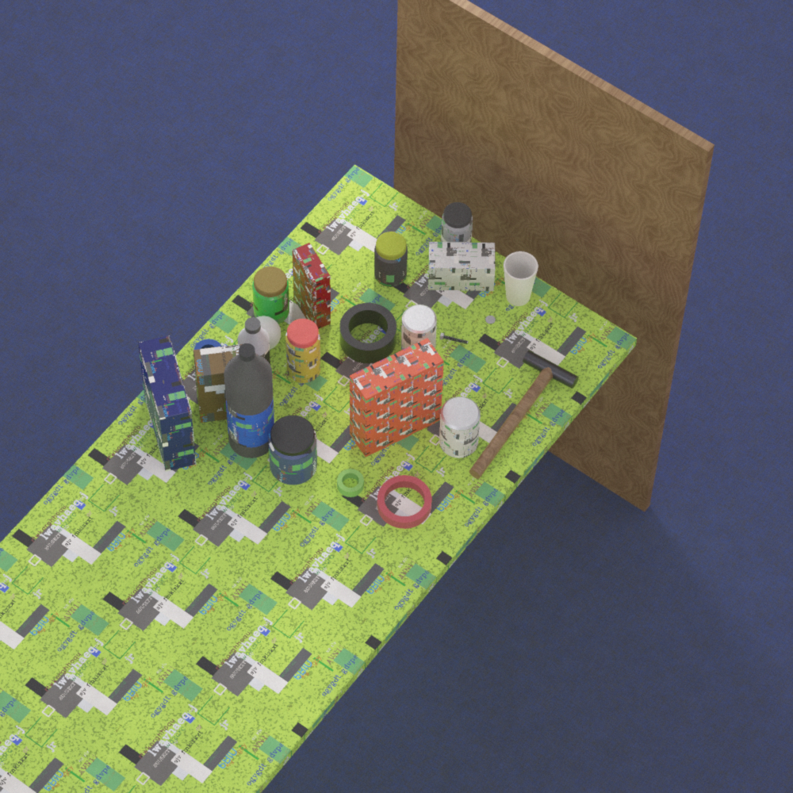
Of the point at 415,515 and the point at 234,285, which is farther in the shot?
the point at 234,285

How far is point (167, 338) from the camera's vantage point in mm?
5359

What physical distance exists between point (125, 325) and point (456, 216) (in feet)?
4.29

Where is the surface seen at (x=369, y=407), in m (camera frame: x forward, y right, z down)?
(5.306, -0.049, 0.020)

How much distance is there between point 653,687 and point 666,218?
1179 millimetres

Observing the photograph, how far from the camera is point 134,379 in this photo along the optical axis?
6.59 metres

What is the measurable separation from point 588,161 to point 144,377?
95.3cm

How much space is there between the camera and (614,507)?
6432mm

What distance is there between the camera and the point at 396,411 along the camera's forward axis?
537.5 centimetres

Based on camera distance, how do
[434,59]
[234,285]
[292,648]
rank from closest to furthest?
[292,648], [434,59], [234,285]

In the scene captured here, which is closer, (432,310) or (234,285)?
(432,310)

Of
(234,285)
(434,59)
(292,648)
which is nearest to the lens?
(292,648)

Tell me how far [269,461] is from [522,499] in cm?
112.8

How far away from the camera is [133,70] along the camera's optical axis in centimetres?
705.9

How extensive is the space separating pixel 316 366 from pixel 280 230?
135.9 cm

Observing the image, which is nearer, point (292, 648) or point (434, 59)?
point (292, 648)

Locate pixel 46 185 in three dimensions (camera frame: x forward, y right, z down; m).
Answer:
(6.874, -0.835, -0.502)

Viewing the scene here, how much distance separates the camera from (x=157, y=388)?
530.2 cm

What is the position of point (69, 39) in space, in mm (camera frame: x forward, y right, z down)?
(7108, -807, -881)

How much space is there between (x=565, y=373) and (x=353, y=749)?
3.515 feet

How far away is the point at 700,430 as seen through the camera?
6542 millimetres

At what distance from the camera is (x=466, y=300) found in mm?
5645

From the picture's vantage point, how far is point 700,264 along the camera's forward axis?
6781 millimetres
